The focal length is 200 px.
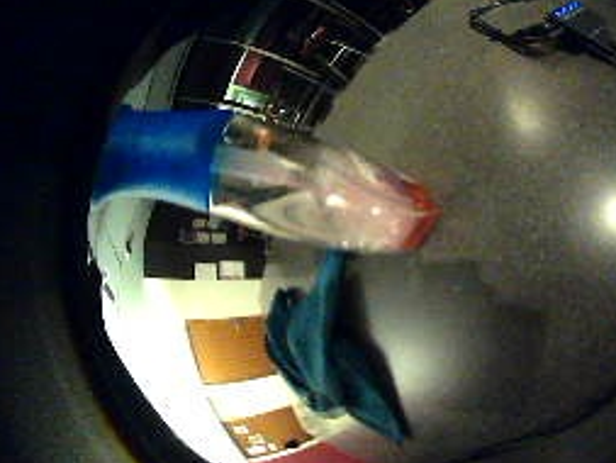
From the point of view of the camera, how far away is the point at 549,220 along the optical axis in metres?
0.055

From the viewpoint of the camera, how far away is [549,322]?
4.7 centimetres

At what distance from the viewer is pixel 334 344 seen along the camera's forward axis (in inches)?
9.09

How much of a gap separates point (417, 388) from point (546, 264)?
0.554ft

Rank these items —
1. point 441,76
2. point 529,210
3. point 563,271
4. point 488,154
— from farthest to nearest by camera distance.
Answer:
point 441,76 → point 488,154 → point 529,210 → point 563,271

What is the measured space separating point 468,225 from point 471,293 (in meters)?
0.054

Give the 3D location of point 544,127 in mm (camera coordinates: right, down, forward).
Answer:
(149, -76, 51)

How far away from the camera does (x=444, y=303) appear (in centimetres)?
12.8

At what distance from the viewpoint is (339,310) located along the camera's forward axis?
0.273 meters

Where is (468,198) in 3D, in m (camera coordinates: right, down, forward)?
(0.119, -0.026, 0.115)

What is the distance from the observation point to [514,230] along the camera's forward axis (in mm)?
79

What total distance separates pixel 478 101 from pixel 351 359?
308 millimetres

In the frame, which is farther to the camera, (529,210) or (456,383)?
(456,383)

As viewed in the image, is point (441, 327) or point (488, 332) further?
point (441, 327)

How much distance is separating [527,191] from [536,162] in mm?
24

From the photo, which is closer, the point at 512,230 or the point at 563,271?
the point at 563,271

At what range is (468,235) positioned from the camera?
114mm

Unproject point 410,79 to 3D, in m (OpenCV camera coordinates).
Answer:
(0.108, -0.197, 0.181)

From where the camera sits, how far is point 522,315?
6.7 centimetres

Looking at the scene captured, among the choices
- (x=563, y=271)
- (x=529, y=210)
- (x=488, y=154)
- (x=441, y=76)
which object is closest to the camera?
(x=563, y=271)

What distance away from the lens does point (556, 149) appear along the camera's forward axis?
0.046 metres

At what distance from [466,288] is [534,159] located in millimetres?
112

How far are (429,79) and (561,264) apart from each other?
9.05 inches
